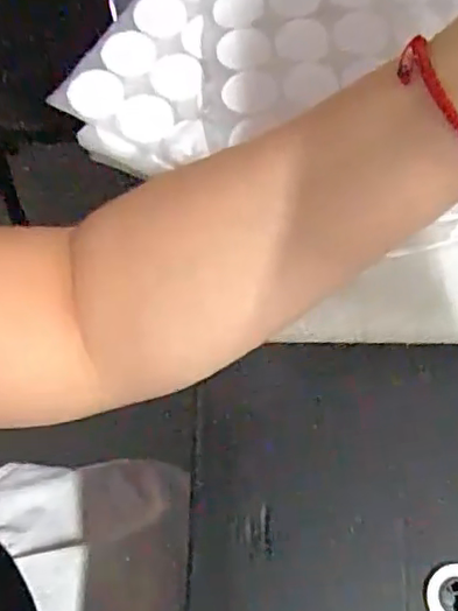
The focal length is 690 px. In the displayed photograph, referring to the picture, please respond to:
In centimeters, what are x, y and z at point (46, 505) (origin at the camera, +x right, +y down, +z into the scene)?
(-13.7, 15.1, 51.7)

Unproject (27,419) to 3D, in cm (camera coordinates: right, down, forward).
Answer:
(-9.9, 5.7, 34.1)

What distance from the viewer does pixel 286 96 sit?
35.7cm

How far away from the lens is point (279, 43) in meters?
0.369

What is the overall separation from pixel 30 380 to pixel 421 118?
0.207m

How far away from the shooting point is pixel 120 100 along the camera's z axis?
383 millimetres

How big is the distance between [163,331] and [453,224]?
0.504 ft

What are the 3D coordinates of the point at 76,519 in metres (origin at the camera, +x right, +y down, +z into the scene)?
(-0.115, 0.163, 0.519)

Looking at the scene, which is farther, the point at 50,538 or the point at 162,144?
the point at 50,538

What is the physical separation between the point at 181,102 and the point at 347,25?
3.79 inches

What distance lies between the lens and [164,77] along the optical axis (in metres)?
0.387

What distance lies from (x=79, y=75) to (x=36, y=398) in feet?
0.585

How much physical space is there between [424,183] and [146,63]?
0.652 feet

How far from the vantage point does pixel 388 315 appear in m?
0.345

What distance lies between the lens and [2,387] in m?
0.324

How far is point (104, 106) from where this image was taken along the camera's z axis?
38.1 centimetres

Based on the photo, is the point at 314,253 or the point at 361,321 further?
the point at 361,321

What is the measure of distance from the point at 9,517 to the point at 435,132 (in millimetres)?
410

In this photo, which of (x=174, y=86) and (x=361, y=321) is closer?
(x=361, y=321)

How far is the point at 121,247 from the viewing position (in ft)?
1.038

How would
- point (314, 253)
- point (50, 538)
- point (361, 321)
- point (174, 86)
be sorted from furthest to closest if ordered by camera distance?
point (50, 538) > point (174, 86) > point (361, 321) > point (314, 253)

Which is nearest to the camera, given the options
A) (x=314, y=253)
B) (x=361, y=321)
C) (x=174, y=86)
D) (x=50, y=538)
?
(x=314, y=253)

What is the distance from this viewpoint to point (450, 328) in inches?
13.48
